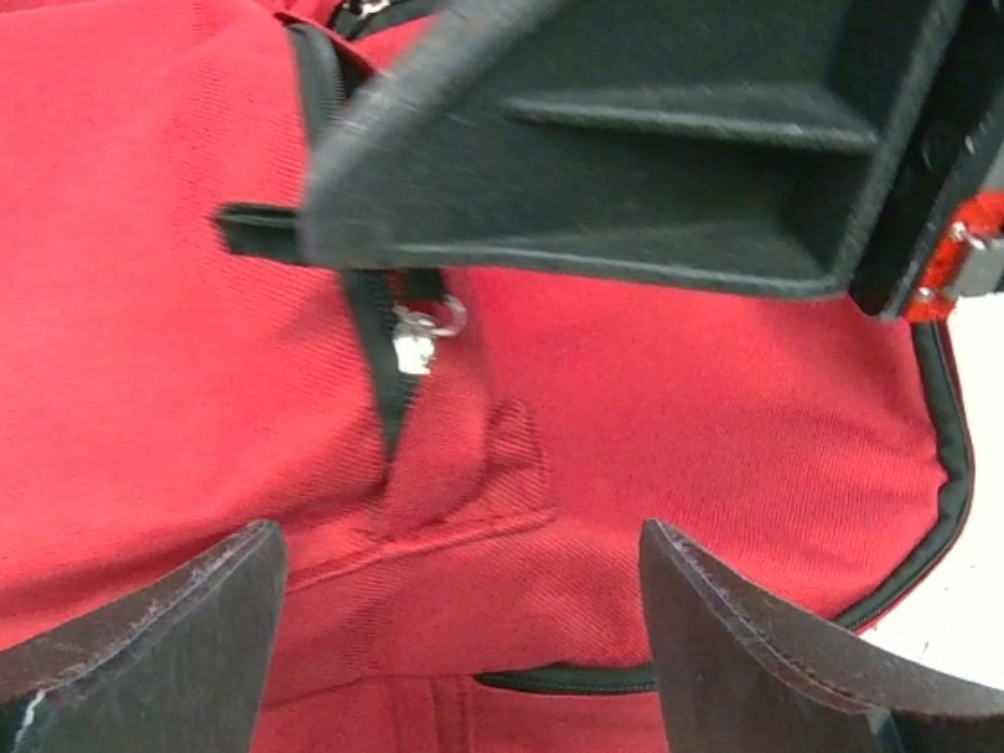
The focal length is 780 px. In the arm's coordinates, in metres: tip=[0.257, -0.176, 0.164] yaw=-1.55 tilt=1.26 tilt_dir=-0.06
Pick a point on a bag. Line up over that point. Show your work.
Bag: at (49, 390)
Where the gripper would land: (380, 638)
Offset right in the image ≈ -0.089 m
Offset up in the image ≈ 0.040 m
Image right, in the arm's axes = (cos(yaw), sin(yaw)) = (cos(-1.55), sin(-1.55)) = (0.021, -1.000)
Image up, in the arm's axes = (-sin(yaw), cos(yaw)) = (1.000, 0.021)
Move = offset right × image right + offset up × image up = -0.089 × (0.021, -1.000) + 0.040 × (1.000, 0.021) = (0.038, 0.090) m
New position = tip + move = (0.257, -0.176) + (0.038, 0.090) = (0.295, -0.086) m
Distance to move = √(0.038² + 0.090²) = 0.098 m
Lined up before the move (within 0.02 m)? 0.098 ≥ 0.02, so no
